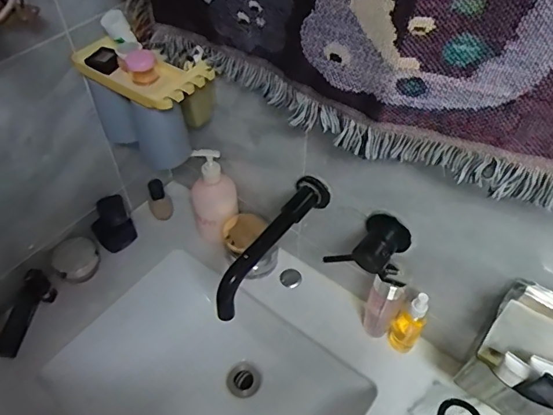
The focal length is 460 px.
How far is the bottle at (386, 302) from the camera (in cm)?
63.9
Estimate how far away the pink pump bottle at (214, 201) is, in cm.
67.8
